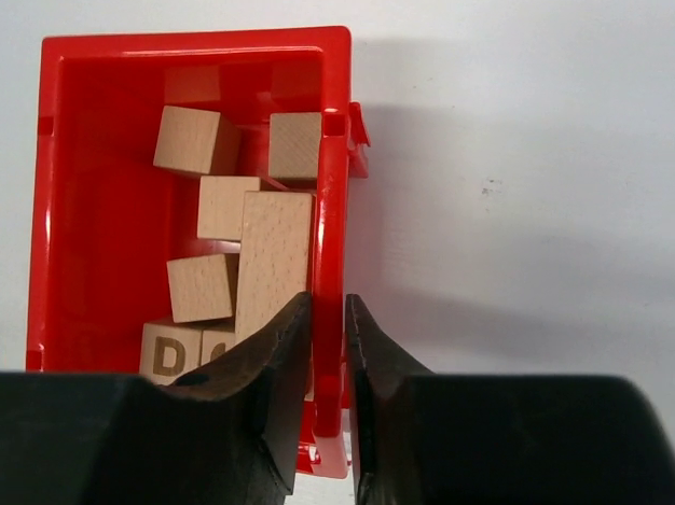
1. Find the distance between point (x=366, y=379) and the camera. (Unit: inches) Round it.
That's 3 inches.
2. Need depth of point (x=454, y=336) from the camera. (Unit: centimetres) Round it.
Roughly 21 centimetres.
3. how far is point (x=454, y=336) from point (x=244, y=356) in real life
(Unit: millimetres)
Best guess: 143 millimetres.
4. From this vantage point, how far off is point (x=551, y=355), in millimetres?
Estimated at 201 millimetres.
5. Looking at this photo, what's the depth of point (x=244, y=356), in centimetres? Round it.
It's 9 centimetres away.
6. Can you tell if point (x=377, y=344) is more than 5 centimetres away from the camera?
yes
